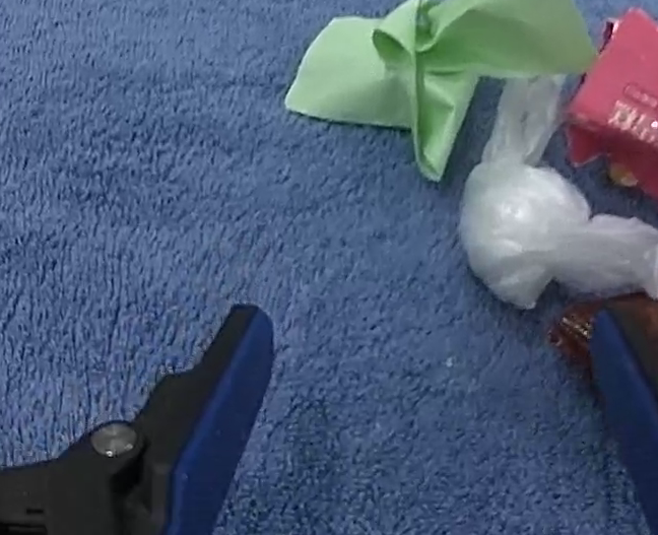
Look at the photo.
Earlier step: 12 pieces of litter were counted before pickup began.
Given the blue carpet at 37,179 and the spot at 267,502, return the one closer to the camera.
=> the spot at 267,502
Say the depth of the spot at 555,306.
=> around 17.2 cm
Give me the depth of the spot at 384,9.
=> around 24.8 cm
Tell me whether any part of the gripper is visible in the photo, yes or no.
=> Yes, it is.
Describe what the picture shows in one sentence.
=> A gripper with blue-lined black fingers is over a blue textile surface with crumpled green paper, a knotted translucent white plastic bag, a torn pinkish-red packet and a shiny brown wrapper.
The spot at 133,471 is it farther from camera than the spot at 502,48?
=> no
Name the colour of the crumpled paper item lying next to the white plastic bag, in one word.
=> Green
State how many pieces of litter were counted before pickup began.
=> 12 pieces
